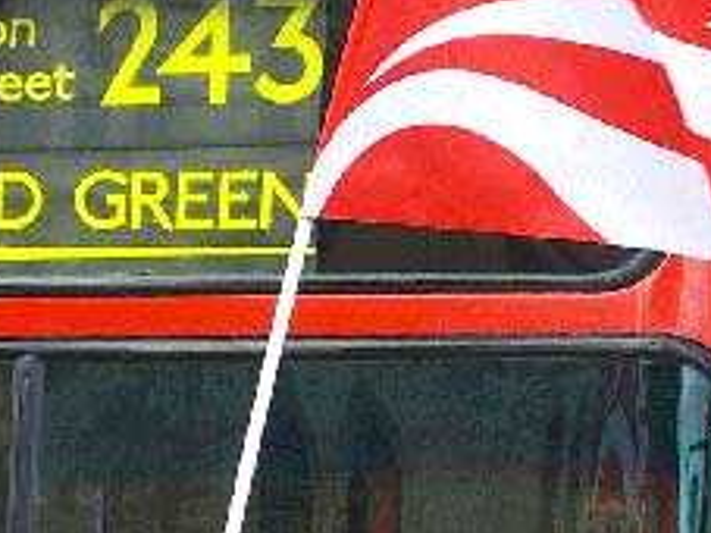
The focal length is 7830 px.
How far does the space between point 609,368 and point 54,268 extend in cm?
97

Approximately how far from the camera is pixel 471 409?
12715mm

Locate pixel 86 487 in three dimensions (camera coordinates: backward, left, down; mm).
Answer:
(-12841, 441, 362)

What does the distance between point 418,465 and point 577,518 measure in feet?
0.98

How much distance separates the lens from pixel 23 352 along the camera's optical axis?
42.4 feet

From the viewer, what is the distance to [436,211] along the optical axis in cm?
1170

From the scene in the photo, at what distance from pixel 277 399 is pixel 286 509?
0.59 feet

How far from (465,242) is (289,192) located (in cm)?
31

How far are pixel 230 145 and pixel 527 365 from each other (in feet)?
2.09

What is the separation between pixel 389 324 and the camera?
41.9ft

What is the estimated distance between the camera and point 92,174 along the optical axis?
12942 mm

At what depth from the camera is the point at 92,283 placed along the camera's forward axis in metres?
12.9

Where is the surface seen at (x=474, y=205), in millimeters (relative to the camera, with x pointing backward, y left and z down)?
(-11746, -179, -92)

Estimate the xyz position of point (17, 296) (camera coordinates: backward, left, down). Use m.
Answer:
(-12.93, 0.56, 0.05)

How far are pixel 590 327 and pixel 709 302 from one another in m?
0.20

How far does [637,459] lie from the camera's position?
12569 mm

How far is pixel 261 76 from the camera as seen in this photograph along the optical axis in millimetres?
12938

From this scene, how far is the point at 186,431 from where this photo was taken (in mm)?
12839
